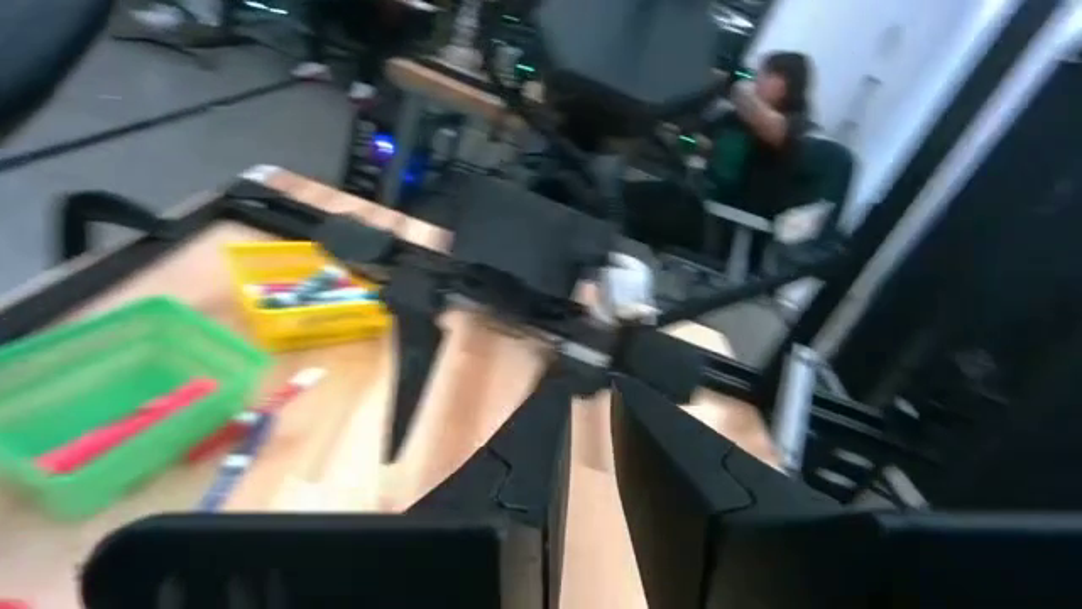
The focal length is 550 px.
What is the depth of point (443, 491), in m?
0.064
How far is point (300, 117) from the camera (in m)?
3.470
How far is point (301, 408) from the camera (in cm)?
45.9
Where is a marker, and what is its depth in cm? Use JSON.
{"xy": [310, 374], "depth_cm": 48.8}
